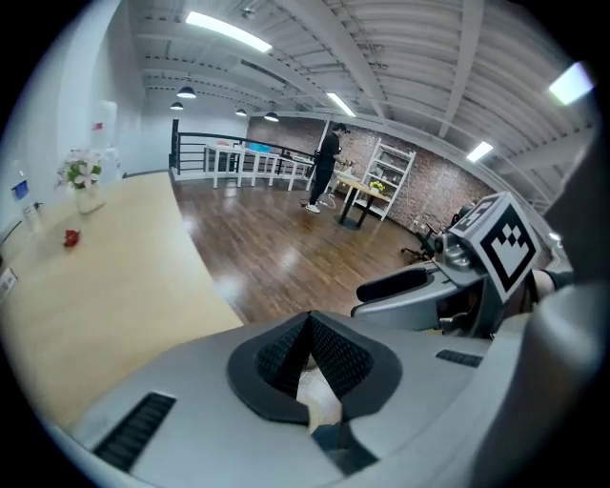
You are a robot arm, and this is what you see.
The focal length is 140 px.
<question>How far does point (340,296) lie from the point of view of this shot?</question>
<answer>approx. 119.1 centimetres</answer>
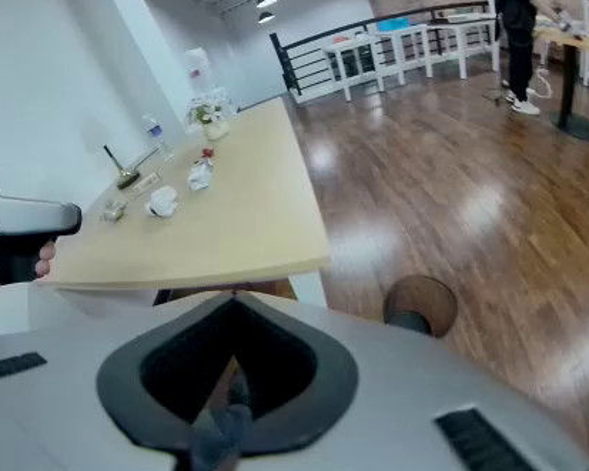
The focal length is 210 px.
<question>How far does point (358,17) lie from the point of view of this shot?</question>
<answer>approx. 413.9 centimetres</answer>
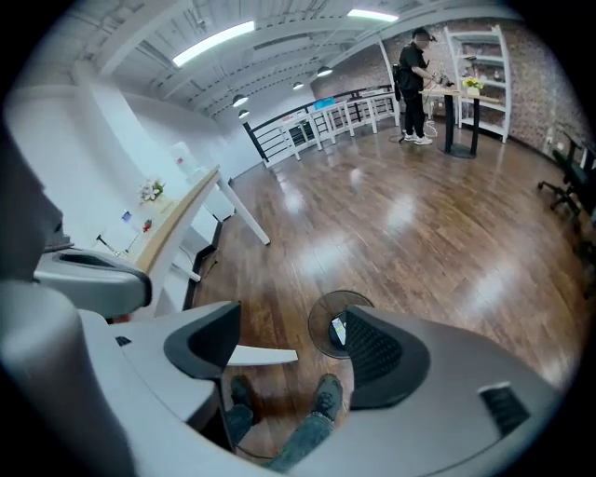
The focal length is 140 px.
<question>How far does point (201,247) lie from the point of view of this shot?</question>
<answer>approx. 155.0 centimetres</answer>
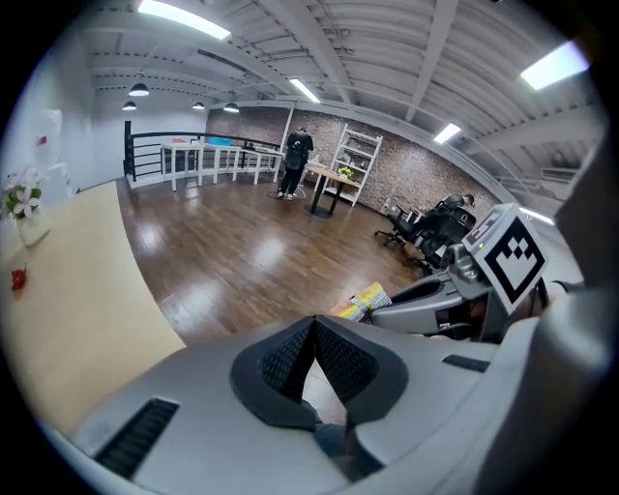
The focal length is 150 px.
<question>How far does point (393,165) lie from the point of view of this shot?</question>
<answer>approx. 346.9 centimetres</answer>
